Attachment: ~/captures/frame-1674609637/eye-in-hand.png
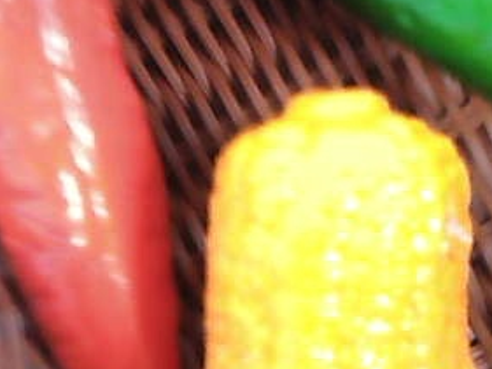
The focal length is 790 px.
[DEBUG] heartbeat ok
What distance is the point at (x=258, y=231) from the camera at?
I'd estimate 4.8 inches.
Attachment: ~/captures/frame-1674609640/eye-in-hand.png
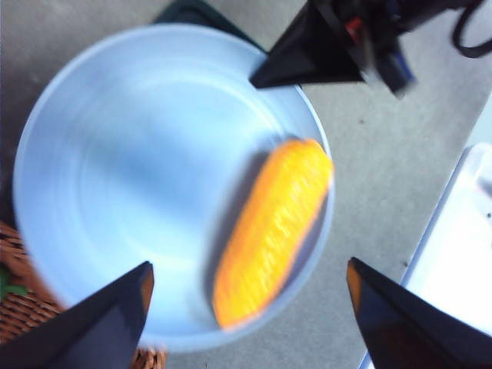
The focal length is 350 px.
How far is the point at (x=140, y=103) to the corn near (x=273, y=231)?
Looks like 5.3 inches.
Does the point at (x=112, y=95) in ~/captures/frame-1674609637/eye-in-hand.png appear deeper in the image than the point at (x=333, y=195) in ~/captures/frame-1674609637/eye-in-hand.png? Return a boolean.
True
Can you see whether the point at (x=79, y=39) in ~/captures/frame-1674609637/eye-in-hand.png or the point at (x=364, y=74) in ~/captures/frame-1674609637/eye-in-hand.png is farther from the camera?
the point at (x=364, y=74) in ~/captures/frame-1674609637/eye-in-hand.png
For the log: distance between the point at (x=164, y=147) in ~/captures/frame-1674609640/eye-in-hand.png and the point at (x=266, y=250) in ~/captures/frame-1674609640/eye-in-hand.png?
Around 4.1 inches.
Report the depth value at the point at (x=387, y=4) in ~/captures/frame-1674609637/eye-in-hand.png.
I'd estimate 6.0 inches.
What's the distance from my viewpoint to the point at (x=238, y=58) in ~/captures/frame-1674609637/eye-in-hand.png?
Depth: 6.9 inches.
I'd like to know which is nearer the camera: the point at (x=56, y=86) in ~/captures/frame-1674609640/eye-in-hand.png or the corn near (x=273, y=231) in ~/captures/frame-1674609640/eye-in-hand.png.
Looks like the point at (x=56, y=86) in ~/captures/frame-1674609640/eye-in-hand.png.
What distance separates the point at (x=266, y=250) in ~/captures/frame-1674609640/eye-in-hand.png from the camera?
The depth is 9.7 inches.
